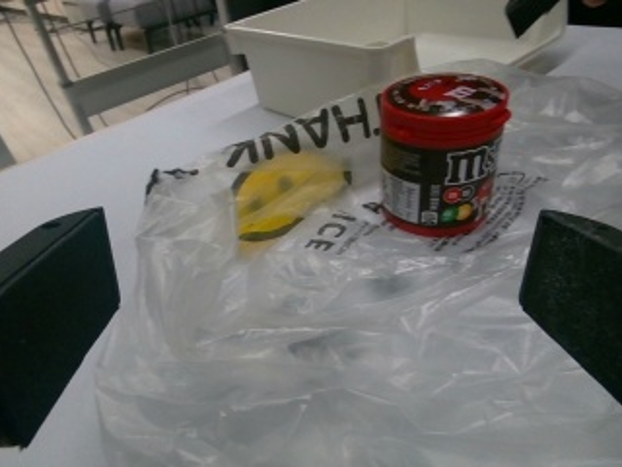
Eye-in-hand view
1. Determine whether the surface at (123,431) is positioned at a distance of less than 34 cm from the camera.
yep
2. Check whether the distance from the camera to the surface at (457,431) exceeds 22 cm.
nope
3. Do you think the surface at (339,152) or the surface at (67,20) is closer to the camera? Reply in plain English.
The surface at (339,152) is nearer.
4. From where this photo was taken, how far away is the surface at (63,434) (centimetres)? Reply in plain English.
Depth: 17 cm.
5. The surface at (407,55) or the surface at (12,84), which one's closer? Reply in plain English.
The surface at (407,55) is nearer.
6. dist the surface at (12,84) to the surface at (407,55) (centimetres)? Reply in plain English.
Just about 303 cm.
